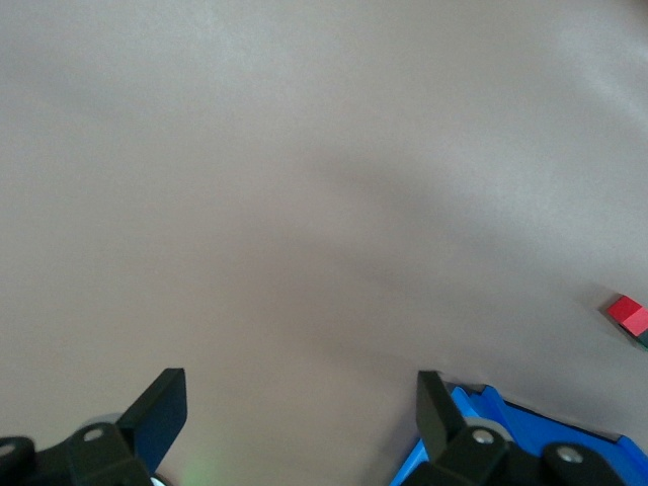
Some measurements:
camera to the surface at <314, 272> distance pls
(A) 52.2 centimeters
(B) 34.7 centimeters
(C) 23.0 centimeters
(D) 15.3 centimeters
(A)

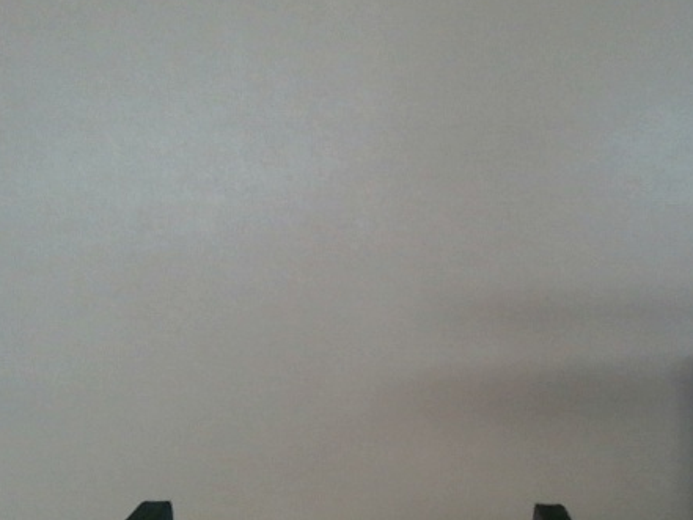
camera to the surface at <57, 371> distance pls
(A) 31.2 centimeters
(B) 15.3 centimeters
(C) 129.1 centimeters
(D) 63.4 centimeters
(D)

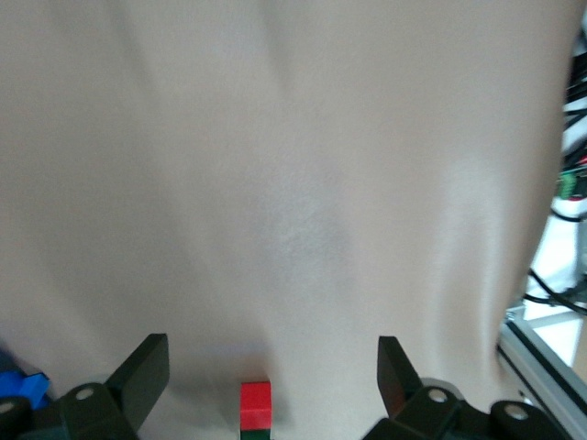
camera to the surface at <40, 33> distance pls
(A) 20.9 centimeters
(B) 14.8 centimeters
(A)

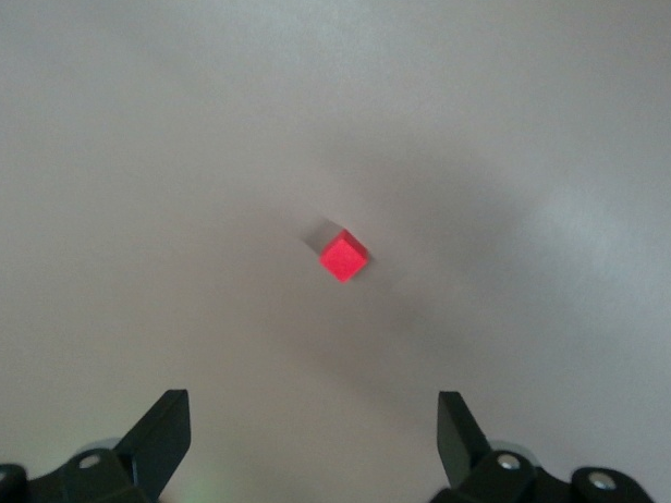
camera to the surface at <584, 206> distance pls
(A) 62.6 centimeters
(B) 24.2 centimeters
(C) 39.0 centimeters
(C)

